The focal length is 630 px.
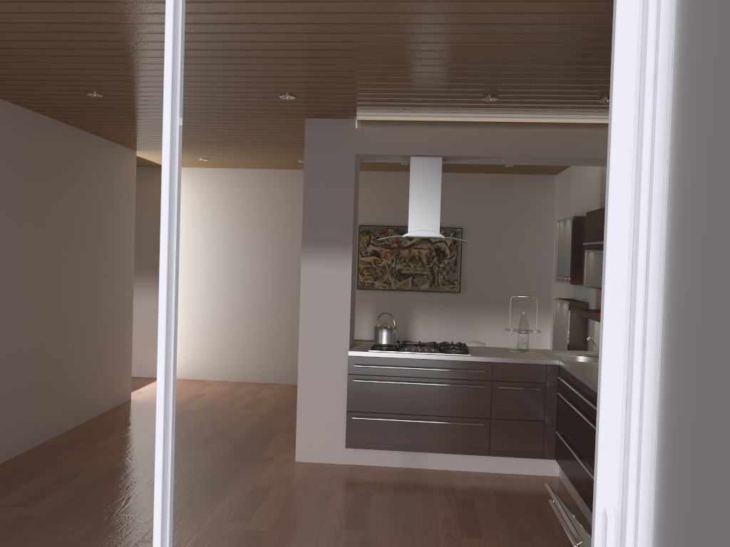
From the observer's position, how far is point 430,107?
14.6ft

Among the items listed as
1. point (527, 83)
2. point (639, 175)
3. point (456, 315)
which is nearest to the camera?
point (639, 175)

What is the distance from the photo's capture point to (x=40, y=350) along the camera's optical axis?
17.1 feet

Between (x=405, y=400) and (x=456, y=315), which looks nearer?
(x=405, y=400)

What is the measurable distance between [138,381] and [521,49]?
21.0 feet

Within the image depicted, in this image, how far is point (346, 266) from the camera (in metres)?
4.93

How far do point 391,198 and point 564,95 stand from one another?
12.9ft

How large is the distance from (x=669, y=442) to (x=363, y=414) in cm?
360

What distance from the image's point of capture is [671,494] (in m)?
1.41

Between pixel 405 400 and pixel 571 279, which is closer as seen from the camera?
pixel 405 400

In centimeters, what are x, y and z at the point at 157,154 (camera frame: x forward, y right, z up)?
(705, -232, 132)

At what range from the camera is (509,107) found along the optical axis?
439cm

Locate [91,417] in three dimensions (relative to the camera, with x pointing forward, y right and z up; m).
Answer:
(6.06, -2.62, -1.38)

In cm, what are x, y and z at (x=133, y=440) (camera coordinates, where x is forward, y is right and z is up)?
(541, -198, -143)

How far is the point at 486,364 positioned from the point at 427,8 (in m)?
2.84

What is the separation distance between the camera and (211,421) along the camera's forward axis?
611 centimetres

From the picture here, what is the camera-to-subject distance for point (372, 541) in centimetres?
363

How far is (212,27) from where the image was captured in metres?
3.00

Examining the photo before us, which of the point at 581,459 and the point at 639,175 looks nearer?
the point at 639,175

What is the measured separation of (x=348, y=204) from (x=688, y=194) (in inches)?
143

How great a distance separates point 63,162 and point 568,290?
15.7 feet

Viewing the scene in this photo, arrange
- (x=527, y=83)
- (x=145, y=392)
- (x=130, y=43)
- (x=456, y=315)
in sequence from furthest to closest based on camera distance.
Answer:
1. (x=456, y=315)
2. (x=145, y=392)
3. (x=527, y=83)
4. (x=130, y=43)

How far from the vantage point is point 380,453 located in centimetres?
494
